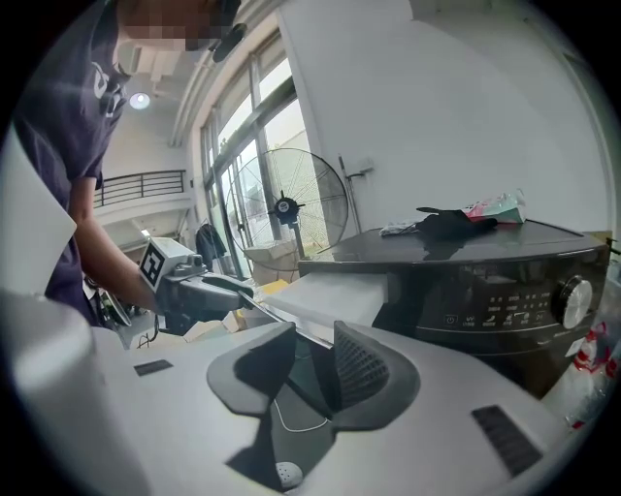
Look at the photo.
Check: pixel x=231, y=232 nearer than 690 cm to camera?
yes
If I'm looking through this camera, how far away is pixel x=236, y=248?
It's about 299.3 cm away.
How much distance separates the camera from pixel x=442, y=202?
That's 65.1 cm.
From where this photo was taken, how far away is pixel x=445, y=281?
It's about 14.7 cm away.
